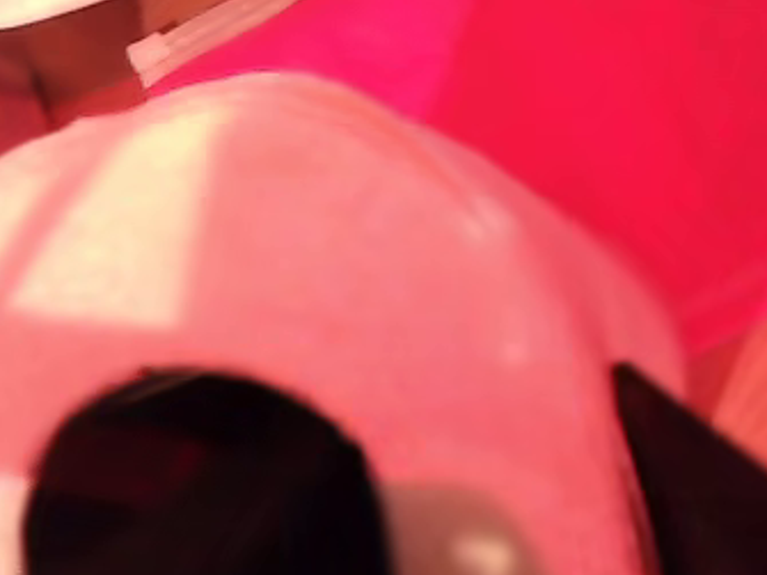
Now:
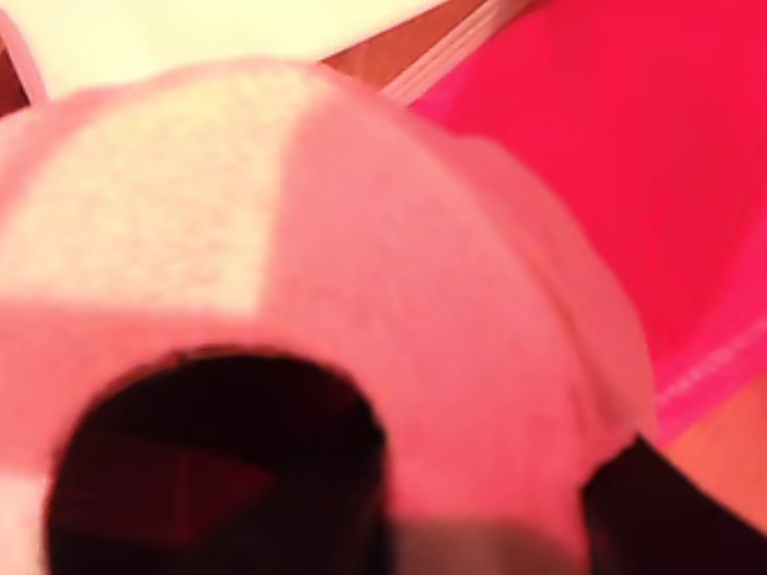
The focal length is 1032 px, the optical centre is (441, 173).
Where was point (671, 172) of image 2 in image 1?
[724, 96]
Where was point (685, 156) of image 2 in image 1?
[742, 77]
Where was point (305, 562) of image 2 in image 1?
on the gripper
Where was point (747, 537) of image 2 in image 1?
on the gripper
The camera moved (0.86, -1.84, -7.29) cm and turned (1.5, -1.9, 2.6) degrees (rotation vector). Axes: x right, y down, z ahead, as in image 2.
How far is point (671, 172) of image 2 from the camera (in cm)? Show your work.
In image 1: (724, 96)
Lens distortion: small
With the camera's turn undone = (724, 96) rotated by (-1.5, 1.9, -2.6) degrees = (757, 109)
Shift in x = 757 - 671 = 86 px
Pixels from centre = 757 - 441 = 316 px
Depth = (focal length * move right - pixels from centre * move ahead) / shift = (1032 * 0.86 - 316 * (-7.29)) / 86 = (887.52 - (-2303.64)) / 86 = 3191.16 / 86 = 37.1 cm
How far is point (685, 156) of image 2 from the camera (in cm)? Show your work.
In image 1: (742, 77)
Lens distortion: small
With the camera's turn undone = (742, 77) rotated by (-1.5, 1.9, -2.6) degrees = (775, 89)
Shift in x = 775 - 685 = 90 px
Pixels from centre = 775 - 441 = 334 px
Depth = (focal length * move right - pixels from centre * move ahead) / shift = (1032 * 0.86 - 334 * (-7.29)) / 90 = (887.52 - (-2434.86)) / 90 = 3322.38 / 90 = 36.9 cm
